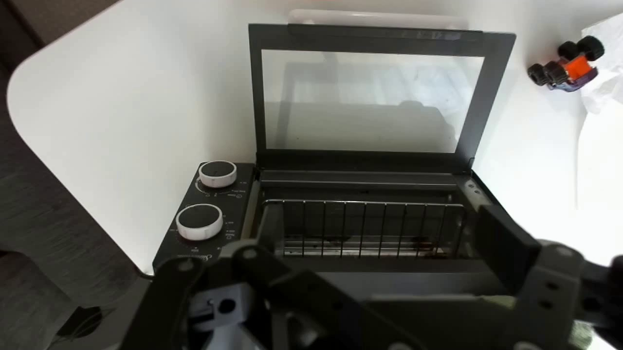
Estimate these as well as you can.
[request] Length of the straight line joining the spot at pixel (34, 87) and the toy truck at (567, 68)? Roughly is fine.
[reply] 623 mm.
